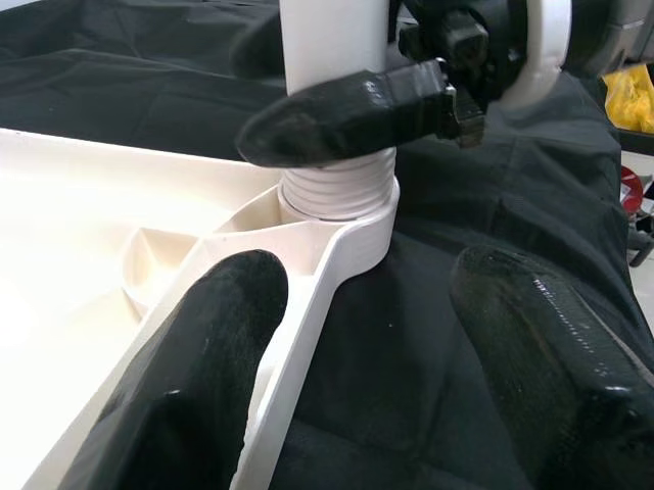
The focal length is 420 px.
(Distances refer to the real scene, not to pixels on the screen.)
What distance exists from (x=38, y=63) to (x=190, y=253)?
15.09 inches

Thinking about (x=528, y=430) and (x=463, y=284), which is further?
(x=463, y=284)

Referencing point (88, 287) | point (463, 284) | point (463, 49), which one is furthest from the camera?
point (88, 287)

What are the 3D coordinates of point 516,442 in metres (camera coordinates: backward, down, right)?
(-0.070, 0.034, 0.033)

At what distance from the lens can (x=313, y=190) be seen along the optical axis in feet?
0.566

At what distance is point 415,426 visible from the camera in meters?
0.153

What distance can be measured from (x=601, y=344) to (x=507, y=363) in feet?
0.053

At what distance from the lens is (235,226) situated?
192mm

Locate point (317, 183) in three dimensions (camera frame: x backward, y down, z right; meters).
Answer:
(-0.170, -0.026, -0.005)

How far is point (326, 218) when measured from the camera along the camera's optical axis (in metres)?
0.179

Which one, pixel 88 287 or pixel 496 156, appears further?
pixel 496 156

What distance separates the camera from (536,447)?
65 millimetres

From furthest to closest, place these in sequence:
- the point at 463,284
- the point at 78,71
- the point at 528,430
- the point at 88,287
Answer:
1. the point at 78,71
2. the point at 88,287
3. the point at 463,284
4. the point at 528,430

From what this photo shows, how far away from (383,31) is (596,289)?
16.3cm

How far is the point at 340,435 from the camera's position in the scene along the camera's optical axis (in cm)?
15.0

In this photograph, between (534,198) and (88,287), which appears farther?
(534,198)

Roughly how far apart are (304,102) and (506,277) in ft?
0.298

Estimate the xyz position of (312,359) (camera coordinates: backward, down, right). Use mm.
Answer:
(-172, 48, -7)

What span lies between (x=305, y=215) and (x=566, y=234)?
0.150 m

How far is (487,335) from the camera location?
80 millimetres

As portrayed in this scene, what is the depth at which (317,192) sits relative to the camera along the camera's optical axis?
0.173 metres

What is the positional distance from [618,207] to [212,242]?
0.245 metres

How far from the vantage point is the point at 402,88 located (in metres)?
0.134
